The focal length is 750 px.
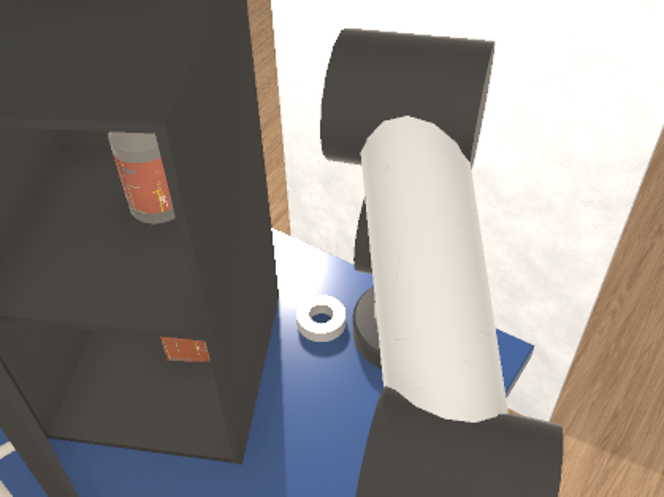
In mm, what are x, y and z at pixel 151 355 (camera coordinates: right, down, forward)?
(-238, 141, 961)

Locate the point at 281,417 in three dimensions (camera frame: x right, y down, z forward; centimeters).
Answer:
(-6.3, 20.7, 90.6)

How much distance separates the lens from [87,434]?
88.0 centimetres

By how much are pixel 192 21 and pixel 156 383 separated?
1.634 feet

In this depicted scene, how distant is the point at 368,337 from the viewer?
944 millimetres

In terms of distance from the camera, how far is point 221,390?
747mm

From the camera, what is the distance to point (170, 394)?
3.014ft

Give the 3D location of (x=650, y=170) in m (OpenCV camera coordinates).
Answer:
(0.895, -0.218, 2.258)

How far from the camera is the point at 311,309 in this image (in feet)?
3.280

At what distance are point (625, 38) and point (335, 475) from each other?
68.3cm

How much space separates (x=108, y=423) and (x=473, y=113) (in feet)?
1.953

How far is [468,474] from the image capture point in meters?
0.451

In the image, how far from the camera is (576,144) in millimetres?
1191

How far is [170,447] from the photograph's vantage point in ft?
2.848

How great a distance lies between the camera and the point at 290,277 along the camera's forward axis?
1.062m
